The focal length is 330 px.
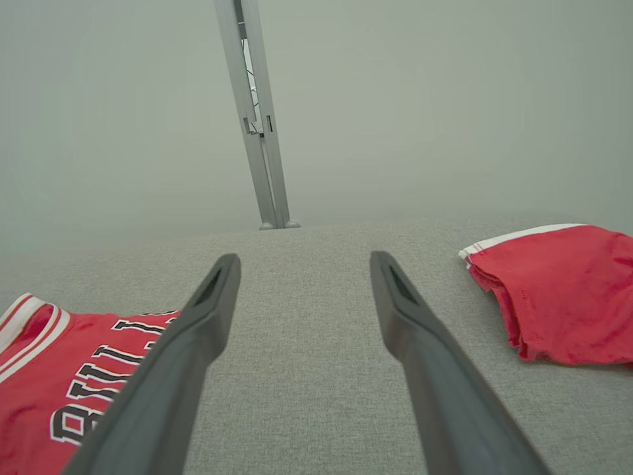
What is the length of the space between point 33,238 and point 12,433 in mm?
952

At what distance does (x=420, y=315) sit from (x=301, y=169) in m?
0.71

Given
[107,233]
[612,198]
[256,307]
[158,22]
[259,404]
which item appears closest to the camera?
[259,404]

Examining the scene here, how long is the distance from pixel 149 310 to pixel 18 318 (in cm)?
12.1

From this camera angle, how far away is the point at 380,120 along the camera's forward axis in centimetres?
70.0

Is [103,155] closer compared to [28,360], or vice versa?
[28,360]

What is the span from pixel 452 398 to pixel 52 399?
28.9cm

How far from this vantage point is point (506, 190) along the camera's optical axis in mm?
763

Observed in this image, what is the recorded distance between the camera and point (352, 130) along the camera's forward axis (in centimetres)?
71.3

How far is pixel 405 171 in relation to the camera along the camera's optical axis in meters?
0.75

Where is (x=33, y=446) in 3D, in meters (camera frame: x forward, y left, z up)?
(0.204, 0.196, -0.145)

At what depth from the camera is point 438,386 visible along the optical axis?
67 millimetres

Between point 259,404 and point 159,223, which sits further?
point 159,223

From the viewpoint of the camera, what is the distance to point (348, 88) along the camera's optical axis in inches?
26.41

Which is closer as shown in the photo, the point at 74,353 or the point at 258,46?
the point at 74,353

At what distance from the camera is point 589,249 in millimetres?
310

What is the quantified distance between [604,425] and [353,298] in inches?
8.20

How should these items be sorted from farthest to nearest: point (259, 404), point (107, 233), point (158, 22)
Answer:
point (107, 233)
point (158, 22)
point (259, 404)

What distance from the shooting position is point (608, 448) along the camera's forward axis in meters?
0.21

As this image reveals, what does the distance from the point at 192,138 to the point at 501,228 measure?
64.8 cm

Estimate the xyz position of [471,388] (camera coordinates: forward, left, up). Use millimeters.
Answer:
(65, -30, -29)

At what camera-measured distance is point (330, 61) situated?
64.8 cm

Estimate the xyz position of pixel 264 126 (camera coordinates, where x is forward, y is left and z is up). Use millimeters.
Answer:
(718, 114, 248)
